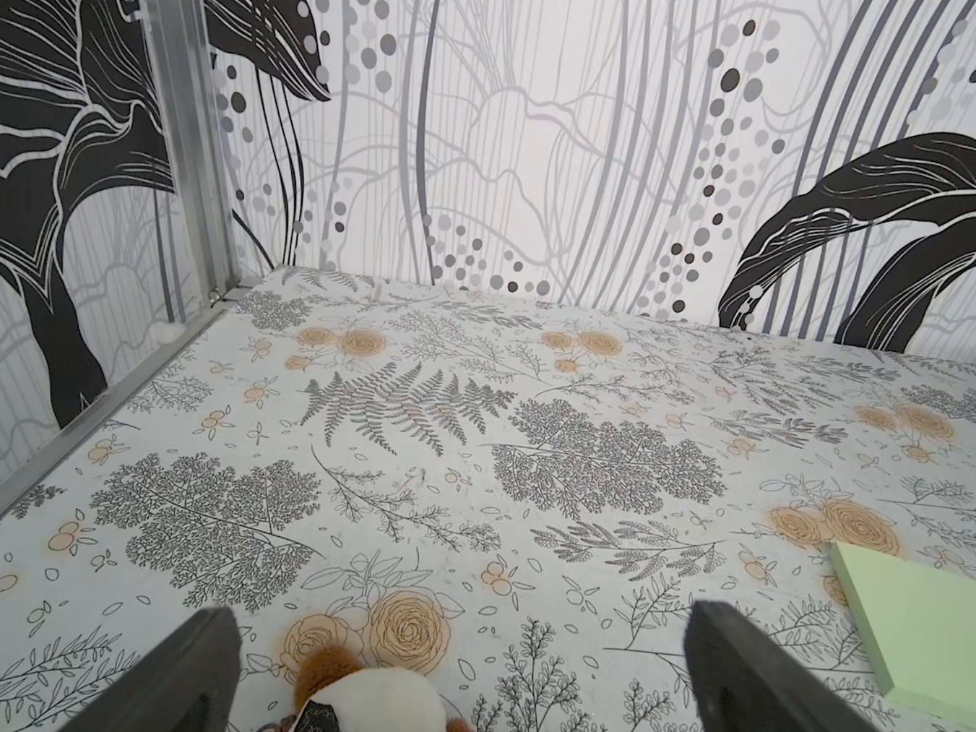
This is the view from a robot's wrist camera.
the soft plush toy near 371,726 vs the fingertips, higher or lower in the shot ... lower
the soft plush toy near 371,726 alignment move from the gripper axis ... left 3 centimetres, down 9 centimetres
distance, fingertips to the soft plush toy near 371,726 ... 10 centimetres
